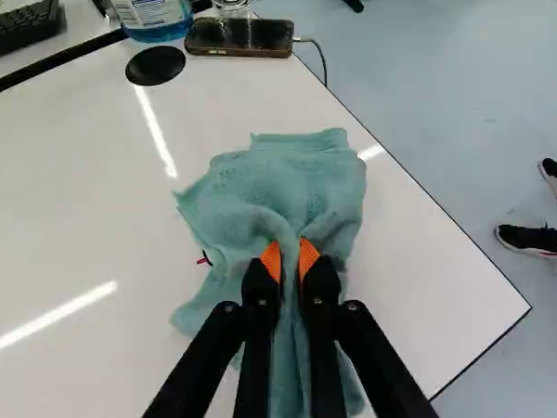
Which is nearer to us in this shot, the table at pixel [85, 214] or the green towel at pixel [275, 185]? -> The closer one is the green towel.
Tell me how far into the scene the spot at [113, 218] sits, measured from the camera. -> Estimated at 242 mm.
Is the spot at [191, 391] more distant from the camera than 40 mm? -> yes
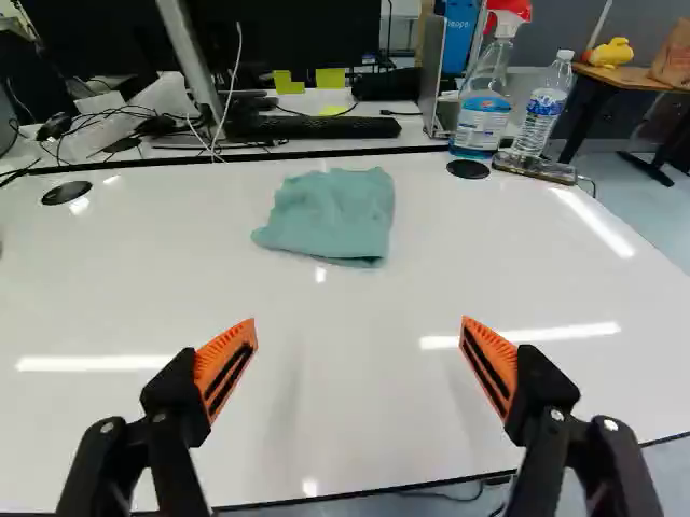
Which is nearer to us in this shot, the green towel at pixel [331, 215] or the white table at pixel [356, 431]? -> The closer one is the white table.
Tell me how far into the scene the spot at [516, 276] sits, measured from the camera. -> Estimated at 342 mm.
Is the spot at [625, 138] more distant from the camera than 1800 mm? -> yes
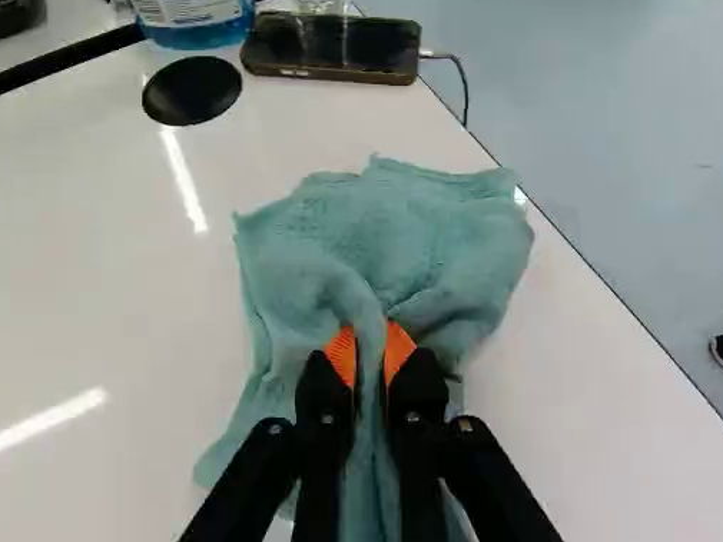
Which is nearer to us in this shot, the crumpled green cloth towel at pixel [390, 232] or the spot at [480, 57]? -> The closer one is the crumpled green cloth towel at pixel [390, 232].
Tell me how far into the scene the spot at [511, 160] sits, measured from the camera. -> Estimated at 1291 mm.
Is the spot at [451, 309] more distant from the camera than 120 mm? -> yes
